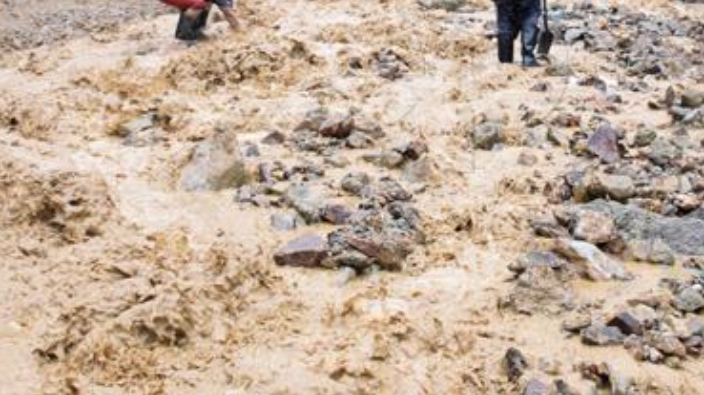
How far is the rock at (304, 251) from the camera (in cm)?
519.1
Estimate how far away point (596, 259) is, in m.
5.11
